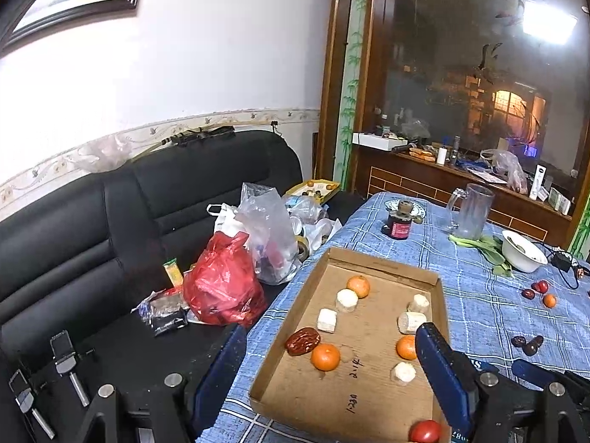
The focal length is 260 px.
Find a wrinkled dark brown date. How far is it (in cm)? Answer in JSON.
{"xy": [303, 341], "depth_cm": 29.7}
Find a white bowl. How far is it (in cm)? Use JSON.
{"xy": [524, 255], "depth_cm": 49.3}
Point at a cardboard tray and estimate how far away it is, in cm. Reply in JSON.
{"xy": [354, 404], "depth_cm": 25.4}
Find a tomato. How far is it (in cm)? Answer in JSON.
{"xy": [425, 431], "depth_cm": 20.8}
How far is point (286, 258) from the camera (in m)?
0.873
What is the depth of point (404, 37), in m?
1.056
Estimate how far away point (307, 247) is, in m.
1.036
